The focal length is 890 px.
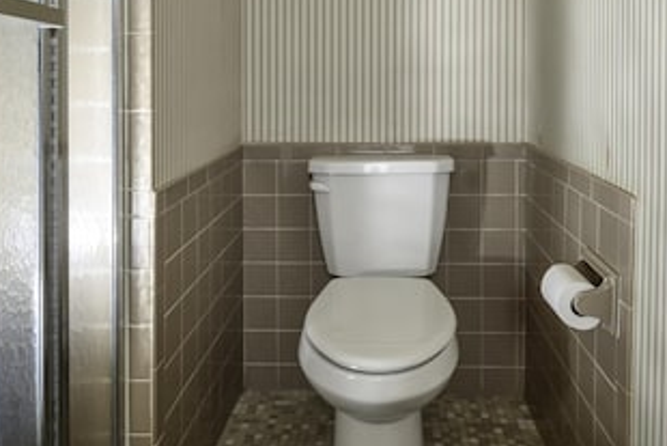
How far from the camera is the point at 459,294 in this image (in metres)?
3.16

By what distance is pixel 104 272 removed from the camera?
69.6 inches

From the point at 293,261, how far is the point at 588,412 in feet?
4.18

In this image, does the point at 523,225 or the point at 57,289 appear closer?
the point at 57,289

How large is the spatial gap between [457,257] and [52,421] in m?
1.86

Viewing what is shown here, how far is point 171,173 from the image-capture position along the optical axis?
2018mm

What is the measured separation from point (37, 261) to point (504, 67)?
79.1 inches

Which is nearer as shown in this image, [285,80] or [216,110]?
[216,110]

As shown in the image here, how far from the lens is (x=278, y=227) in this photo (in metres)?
3.12

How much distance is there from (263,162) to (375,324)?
1.04 m

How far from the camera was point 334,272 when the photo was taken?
2.93m

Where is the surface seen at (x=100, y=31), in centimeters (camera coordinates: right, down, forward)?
(-46, -38, 172)

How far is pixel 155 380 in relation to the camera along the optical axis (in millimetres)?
1881

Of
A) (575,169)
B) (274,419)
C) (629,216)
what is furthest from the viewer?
(274,419)

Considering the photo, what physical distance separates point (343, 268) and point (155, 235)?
1.12 metres

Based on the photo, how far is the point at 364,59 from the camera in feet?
10.1

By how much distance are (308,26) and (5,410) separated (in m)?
1.97

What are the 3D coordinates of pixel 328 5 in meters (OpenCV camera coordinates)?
(-0.02, -0.75, 3.04)

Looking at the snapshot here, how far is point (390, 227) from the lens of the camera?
111 inches

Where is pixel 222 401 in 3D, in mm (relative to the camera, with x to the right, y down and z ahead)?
(-345, 550, 2811)

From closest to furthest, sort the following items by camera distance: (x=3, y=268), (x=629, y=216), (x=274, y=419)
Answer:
(x=3, y=268) → (x=629, y=216) → (x=274, y=419)

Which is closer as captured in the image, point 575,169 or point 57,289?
point 57,289

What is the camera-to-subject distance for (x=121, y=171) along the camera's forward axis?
1.81 m
